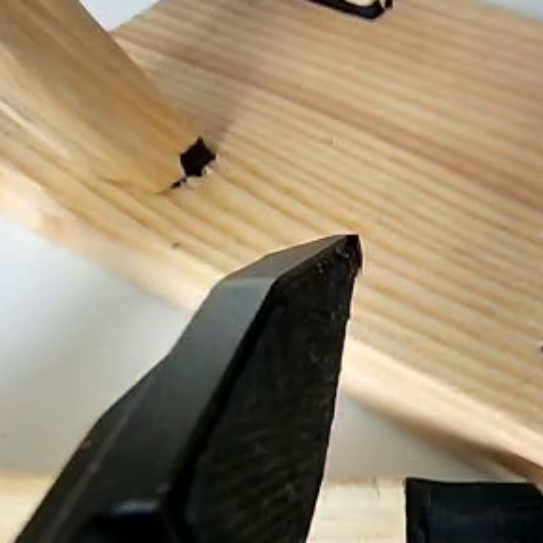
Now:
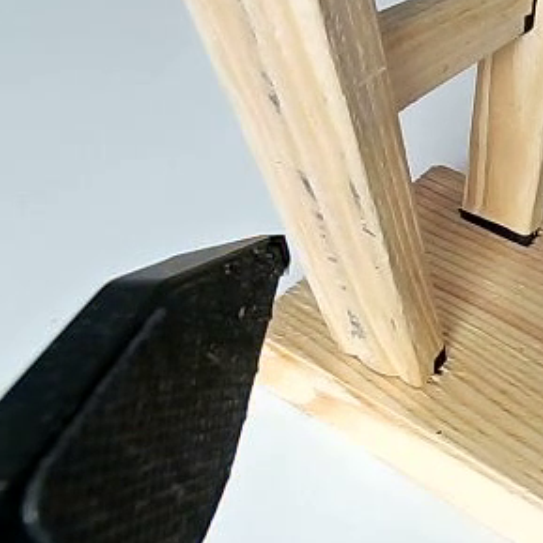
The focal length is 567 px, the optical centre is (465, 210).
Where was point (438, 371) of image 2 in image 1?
[197, 172]
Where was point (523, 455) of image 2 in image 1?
hidden
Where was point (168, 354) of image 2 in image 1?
on the gripper
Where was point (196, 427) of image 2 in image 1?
on the gripper
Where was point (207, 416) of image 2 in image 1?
on the gripper
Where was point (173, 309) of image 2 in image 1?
on the gripper
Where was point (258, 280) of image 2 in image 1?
on the gripper
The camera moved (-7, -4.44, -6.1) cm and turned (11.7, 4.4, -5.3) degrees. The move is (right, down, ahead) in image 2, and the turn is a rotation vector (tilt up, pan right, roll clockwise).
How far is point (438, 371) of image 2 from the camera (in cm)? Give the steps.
Same point in image 1: (197, 172)
Lens distortion: small
With the camera's turn undone = (197, 172) rotated by (-11.7, -4.4, 5.3) degrees = (140, 261)
Disparity in x = 140 − 438 = -298 px
Pixels from centre = 140 − 465 = -325 px
Depth = (focal length × move right − pixels from centre × move ahead) ÷ disparity = (567 × (-7) − (-325) × (-6.1)) ÷ (-298) = (-3969 − 1982.5) ÷ (-298) = -5951.5 ÷ (-298) = 20.0 cm
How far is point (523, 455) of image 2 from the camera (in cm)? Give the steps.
Same point in image 1: hidden, so can't triangulate
Depth by eye ≈ 18.4 cm
